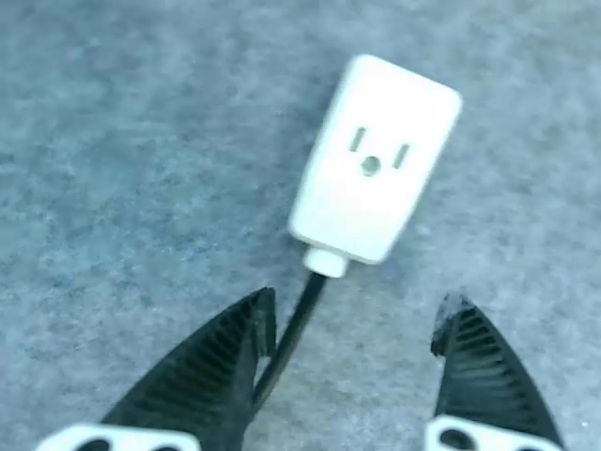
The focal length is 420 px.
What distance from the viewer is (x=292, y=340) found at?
0.414ft

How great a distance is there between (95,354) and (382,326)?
91 mm

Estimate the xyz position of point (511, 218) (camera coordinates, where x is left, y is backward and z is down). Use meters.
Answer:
(-0.061, -0.130, -0.002)

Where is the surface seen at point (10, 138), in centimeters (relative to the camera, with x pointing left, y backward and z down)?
(8.6, -12.1, -2.5)

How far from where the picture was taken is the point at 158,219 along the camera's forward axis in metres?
0.127

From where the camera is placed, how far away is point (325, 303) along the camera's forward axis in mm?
133

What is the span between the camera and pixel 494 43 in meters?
0.121

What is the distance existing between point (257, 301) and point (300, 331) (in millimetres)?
18

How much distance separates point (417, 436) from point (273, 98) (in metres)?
0.119

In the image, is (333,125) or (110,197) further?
(110,197)

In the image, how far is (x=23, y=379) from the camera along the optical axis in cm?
13.5

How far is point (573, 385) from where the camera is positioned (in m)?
0.141

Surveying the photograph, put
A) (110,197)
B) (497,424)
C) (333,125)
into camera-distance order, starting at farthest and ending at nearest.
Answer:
(110,197) → (333,125) → (497,424)

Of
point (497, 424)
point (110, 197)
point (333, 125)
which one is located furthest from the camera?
point (110, 197)

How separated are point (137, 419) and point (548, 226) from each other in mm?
122

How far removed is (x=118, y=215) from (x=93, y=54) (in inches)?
1.79

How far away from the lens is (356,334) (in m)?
0.136

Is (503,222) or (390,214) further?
(503,222)

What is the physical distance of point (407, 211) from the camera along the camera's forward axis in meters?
0.110

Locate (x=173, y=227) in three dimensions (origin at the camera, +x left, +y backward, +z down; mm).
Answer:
(42, -127, 1)

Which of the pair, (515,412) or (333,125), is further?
(333,125)

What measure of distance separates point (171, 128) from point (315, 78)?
44 millimetres

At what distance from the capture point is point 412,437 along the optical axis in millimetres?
143
